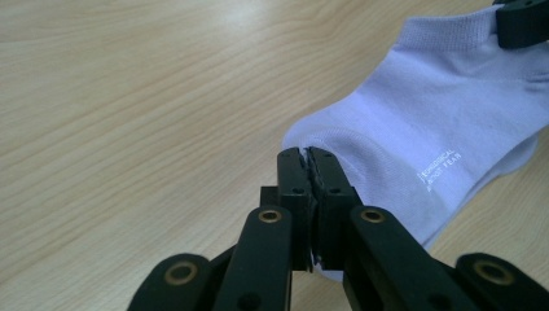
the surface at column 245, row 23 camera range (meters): 0.238
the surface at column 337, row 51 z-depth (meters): 0.229
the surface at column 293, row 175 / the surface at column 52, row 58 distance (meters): 0.223
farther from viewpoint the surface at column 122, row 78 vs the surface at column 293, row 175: surface at column 122, row 78
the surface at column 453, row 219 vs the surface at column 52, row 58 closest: surface at column 453, row 219
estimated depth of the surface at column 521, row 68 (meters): 0.150
